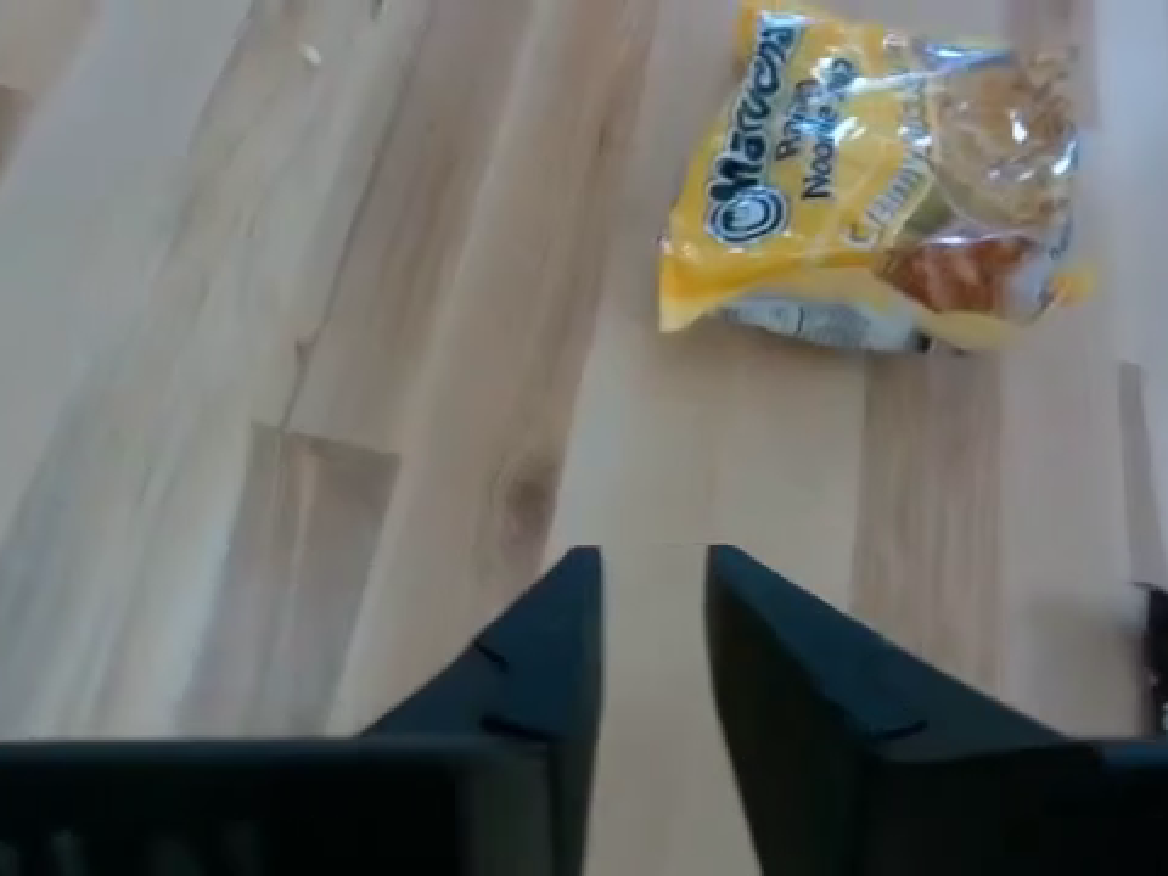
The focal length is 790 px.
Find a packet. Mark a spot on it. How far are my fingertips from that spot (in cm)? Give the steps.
Where the fingertips would meet: pixel (652, 583), depth ≈ 11.0 cm
Packet: pixel (867, 234), depth ≈ 20.9 cm
Ahead = object depth - fingertip depth = 20.9 - 11.0 = 9.9 cm
Right of the fingertips ≈ 6.7 cm
Down from the fingertips ≈ -7.5 cm
Total distance = √(ahead² + right² + down²) = √(9.9² + 6.7² + (-7.5)²) = 14.1 cm
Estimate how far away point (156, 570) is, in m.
0.194
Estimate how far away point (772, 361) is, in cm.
24.2
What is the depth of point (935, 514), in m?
0.235
